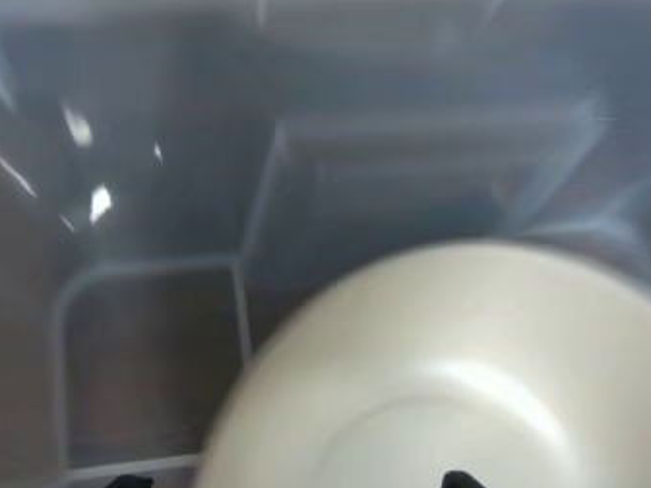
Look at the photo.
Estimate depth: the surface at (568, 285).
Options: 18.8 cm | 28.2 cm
18.8 cm
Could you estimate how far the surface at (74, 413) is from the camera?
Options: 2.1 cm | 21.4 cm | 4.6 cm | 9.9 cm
21.4 cm
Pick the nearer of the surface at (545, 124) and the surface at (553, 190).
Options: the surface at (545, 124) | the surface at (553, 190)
the surface at (545, 124)
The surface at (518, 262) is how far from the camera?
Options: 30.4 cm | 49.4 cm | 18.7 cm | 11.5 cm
18.7 cm
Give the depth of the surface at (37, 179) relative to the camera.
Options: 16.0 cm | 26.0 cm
16.0 cm
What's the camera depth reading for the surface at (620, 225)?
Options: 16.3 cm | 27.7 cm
27.7 cm
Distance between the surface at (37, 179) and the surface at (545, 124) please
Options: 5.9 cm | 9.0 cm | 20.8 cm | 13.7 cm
13.7 cm
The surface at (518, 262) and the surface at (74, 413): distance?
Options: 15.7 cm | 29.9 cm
15.7 cm
